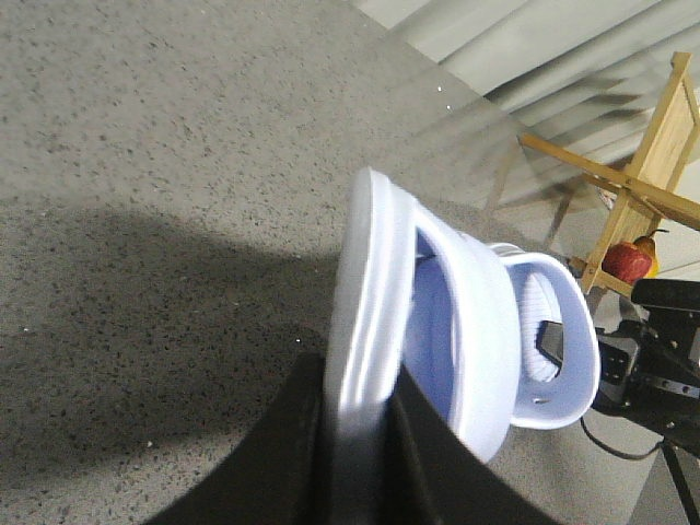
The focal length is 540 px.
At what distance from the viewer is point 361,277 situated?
107 mm

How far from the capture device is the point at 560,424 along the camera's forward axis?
284 millimetres

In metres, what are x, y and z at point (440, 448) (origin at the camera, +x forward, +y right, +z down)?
(0.079, 0.013, 0.030)

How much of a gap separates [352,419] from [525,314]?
0.312 metres

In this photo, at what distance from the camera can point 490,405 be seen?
0.139m

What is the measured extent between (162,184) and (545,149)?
0.853 m

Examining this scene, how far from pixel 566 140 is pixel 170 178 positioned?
99.3 cm

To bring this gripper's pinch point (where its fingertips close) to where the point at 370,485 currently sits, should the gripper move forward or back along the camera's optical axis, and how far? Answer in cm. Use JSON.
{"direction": "back", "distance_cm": 2.2}

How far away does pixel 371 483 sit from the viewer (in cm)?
9.4

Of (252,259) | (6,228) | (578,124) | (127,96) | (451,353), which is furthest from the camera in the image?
(578,124)

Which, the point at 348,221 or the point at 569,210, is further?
the point at 569,210

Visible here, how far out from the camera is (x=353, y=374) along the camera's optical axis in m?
0.096

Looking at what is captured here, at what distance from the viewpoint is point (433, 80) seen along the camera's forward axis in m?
0.692

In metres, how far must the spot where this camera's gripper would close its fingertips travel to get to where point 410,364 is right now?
0.065

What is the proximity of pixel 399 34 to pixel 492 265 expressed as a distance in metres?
0.547

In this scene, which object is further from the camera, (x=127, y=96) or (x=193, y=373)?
(x=127, y=96)

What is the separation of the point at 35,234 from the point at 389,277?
0.174 meters

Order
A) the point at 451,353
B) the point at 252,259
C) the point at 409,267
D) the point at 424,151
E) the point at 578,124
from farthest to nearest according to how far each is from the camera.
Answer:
the point at 578,124 > the point at 424,151 > the point at 252,259 > the point at 451,353 > the point at 409,267

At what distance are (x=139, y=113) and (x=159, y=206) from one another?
5.2 centimetres

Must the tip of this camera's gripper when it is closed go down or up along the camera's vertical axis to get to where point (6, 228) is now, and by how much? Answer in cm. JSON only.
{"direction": "up", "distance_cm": 3.8}

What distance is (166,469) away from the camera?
227 mm

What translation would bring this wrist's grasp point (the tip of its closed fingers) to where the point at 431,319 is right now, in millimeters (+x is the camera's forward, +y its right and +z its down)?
(68, 28, -6)

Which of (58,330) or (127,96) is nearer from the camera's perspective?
(58,330)

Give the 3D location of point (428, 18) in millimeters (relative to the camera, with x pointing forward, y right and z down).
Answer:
(633, 90, -260)

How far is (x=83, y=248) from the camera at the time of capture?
0.231 meters

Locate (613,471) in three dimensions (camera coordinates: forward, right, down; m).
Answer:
(0.724, 0.349, 0.307)

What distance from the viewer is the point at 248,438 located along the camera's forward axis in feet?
0.260
